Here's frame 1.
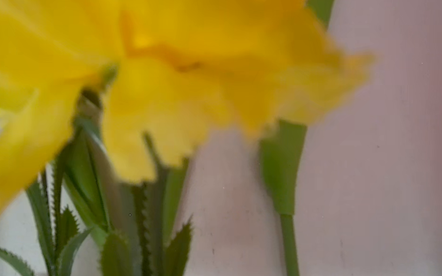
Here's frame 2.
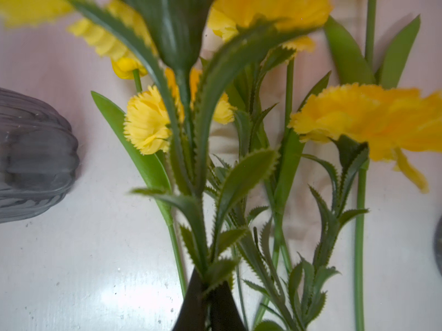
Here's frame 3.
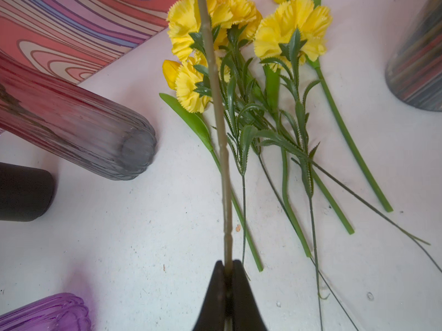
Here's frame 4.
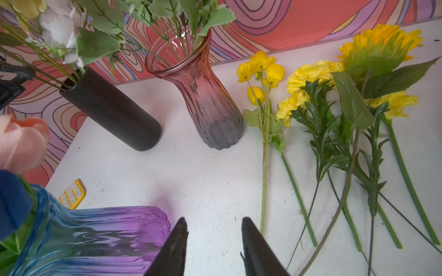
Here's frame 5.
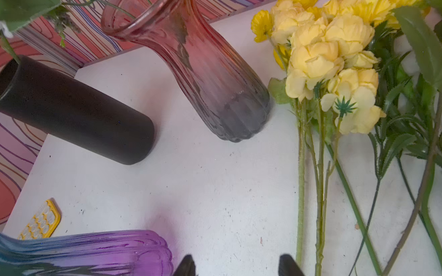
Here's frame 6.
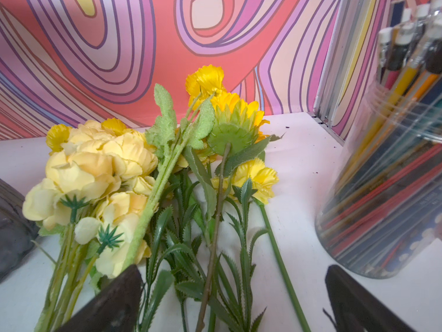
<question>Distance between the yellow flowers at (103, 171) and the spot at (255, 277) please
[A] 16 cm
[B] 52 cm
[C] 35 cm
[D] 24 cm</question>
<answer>A</answer>
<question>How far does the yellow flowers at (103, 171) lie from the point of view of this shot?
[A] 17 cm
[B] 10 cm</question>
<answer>A</answer>
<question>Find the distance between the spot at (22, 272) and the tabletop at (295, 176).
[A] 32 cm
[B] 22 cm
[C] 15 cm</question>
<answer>A</answer>
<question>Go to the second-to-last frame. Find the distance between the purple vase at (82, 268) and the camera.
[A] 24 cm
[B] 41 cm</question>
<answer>A</answer>
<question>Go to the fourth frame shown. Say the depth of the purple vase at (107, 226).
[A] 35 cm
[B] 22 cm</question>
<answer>B</answer>
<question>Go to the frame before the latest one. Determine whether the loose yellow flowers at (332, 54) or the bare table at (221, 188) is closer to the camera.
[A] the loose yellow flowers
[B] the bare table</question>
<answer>A</answer>
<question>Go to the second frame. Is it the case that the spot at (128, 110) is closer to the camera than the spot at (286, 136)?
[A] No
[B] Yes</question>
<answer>B</answer>
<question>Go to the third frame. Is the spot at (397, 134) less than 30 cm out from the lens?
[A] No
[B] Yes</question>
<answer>B</answer>
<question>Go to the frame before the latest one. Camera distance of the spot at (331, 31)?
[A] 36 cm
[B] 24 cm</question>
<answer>B</answer>
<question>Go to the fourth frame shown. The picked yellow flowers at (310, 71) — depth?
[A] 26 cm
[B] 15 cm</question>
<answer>A</answer>
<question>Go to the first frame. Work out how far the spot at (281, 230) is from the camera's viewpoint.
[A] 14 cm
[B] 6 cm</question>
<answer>A</answer>
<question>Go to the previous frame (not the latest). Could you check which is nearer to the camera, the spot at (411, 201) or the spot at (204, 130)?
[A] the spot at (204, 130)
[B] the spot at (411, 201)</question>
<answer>B</answer>
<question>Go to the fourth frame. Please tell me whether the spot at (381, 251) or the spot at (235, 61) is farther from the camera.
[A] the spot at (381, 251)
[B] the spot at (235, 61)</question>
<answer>B</answer>
